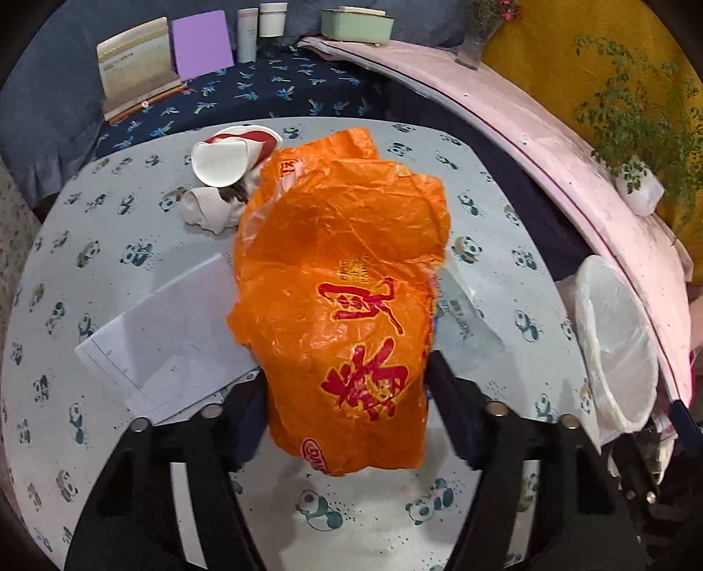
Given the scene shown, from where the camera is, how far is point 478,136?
49.6cm

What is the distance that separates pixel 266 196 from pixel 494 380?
0.196m

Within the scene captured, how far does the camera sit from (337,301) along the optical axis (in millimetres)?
105

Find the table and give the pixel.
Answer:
(110, 439)

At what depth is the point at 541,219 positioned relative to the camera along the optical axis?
0.467 m

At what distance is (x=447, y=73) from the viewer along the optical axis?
53.4cm

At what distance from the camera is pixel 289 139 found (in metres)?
0.288

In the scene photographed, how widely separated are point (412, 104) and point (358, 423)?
751mm

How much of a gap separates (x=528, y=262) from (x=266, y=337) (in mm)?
275

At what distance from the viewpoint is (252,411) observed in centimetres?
7.9

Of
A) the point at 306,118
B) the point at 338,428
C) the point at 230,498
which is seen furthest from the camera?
the point at 306,118

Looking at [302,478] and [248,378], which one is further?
[248,378]

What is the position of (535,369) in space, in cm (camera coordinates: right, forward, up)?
(15.8, 18.6, -7.3)

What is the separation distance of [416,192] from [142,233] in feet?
0.813

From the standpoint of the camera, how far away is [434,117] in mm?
569

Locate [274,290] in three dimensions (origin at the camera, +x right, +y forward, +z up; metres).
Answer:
(-0.031, 0.105, -0.002)

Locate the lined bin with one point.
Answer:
(615, 343)

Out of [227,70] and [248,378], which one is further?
[227,70]

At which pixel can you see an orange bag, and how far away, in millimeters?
(343, 281), 109 millimeters

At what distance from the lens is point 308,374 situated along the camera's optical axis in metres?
0.094

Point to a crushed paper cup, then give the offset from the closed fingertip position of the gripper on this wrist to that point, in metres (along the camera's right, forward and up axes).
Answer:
(224,160), offset (-0.097, 0.044, 0.130)
